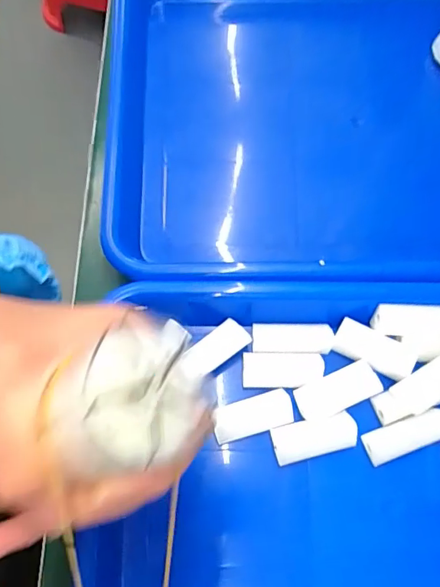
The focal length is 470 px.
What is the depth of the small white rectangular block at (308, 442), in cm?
26.3
